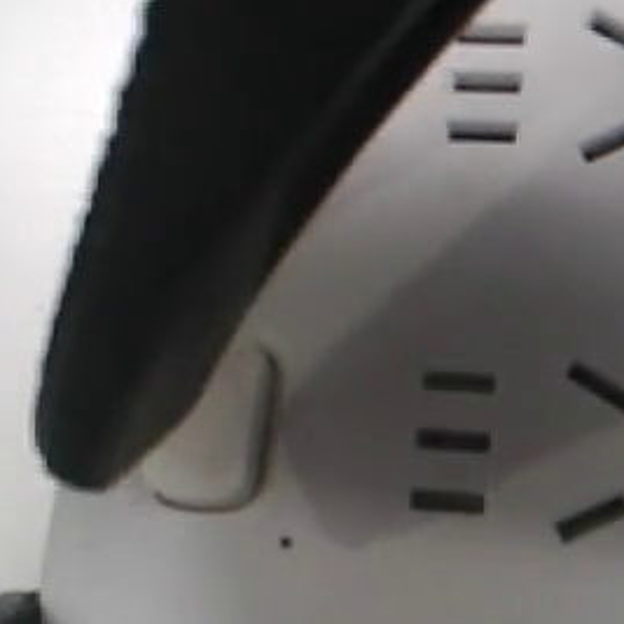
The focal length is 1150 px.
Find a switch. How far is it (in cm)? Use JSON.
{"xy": [206, 466], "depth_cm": 11.6}
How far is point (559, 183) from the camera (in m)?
0.123
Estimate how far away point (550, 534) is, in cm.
11.0
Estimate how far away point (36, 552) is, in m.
0.146
